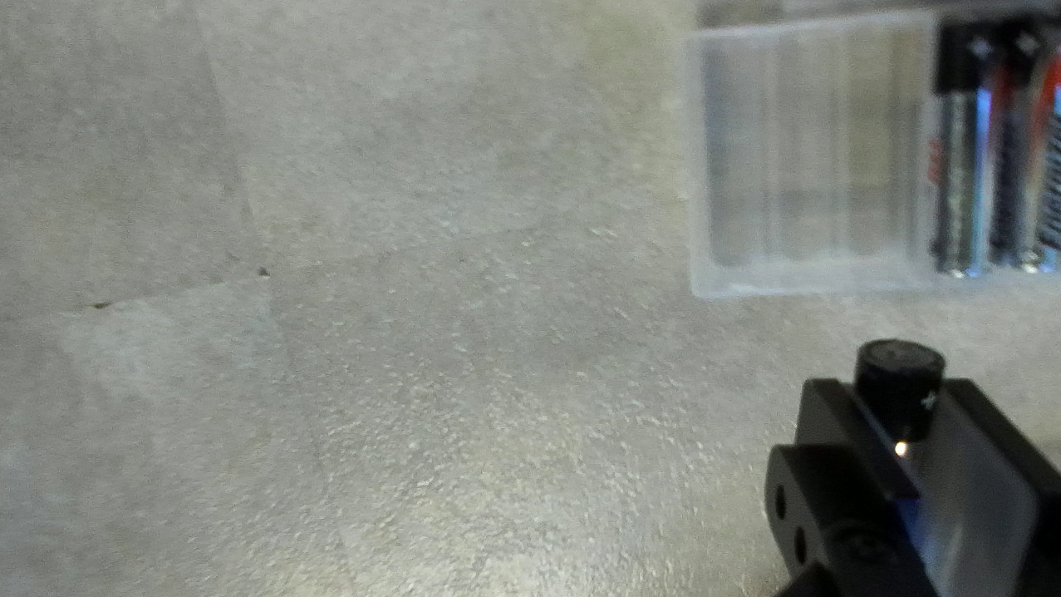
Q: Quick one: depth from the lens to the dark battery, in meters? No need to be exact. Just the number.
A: 0.15
